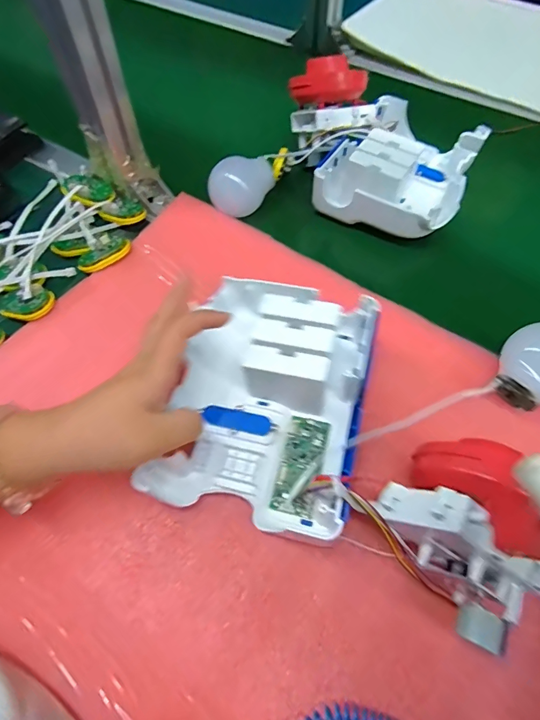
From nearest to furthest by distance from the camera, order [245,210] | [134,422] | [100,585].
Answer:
[134,422]
[100,585]
[245,210]

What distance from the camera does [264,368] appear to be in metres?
0.291

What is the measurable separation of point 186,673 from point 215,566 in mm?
59

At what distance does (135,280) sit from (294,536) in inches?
11.06

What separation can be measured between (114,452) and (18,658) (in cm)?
14.5

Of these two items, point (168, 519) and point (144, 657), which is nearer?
point (144, 657)

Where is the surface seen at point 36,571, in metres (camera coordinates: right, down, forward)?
(-0.157, 0.142, 0.282)

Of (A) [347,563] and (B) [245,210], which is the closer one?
(A) [347,563]

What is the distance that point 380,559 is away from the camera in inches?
11.36

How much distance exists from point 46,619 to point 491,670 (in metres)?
0.284

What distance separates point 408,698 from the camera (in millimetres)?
250

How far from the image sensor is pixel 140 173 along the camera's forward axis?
45.3 centimetres

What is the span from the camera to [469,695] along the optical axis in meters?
0.253

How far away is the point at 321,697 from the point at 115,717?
0.392 ft

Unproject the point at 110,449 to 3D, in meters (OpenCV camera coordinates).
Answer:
(-0.092, 0.052, 0.243)

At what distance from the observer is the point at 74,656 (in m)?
0.258

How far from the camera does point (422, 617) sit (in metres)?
0.278

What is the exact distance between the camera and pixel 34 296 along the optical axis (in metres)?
0.392

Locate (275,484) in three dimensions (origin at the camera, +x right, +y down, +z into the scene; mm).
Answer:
(4, 89, 301)

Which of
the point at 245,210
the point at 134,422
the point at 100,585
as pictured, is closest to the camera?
the point at 134,422

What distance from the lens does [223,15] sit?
2.429 ft

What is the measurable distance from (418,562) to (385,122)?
482mm

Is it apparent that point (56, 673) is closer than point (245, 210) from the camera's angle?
Yes
